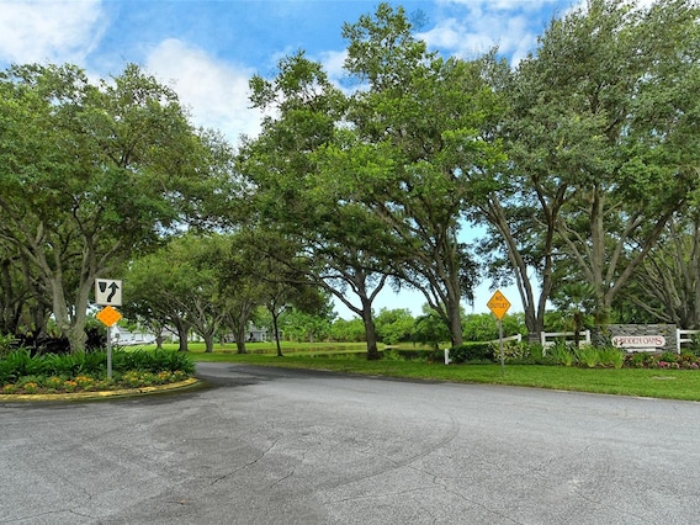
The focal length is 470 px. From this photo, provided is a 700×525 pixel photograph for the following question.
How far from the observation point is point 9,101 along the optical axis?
12241 millimetres

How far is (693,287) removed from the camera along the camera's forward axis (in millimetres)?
23818

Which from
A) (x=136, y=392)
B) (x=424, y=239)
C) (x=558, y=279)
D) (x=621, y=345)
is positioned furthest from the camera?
(x=558, y=279)

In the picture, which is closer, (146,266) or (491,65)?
(491,65)

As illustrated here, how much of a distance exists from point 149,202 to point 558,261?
21850mm

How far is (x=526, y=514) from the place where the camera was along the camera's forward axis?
3662 millimetres

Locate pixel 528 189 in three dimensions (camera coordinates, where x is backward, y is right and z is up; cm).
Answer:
(-1928, 731, 301)

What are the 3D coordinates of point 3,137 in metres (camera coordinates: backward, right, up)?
(-12.17, -8.85, 3.19)

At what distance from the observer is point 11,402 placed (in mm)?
10230

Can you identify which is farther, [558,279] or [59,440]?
[558,279]

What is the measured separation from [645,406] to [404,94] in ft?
36.1

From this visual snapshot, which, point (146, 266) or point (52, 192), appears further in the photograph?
point (146, 266)

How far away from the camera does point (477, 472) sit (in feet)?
15.4

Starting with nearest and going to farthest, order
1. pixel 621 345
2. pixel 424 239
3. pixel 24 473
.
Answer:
pixel 24 473 < pixel 621 345 < pixel 424 239

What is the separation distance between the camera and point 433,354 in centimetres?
2155

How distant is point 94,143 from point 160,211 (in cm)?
262

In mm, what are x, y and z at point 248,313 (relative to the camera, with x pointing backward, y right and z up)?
(-38300, -8213, -4131)

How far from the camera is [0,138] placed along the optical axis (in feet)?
39.6

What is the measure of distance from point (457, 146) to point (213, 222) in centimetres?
954

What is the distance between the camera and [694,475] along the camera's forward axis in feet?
14.8

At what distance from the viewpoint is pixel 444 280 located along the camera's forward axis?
780 inches

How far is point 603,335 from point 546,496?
1524cm

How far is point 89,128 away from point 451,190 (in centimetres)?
1117
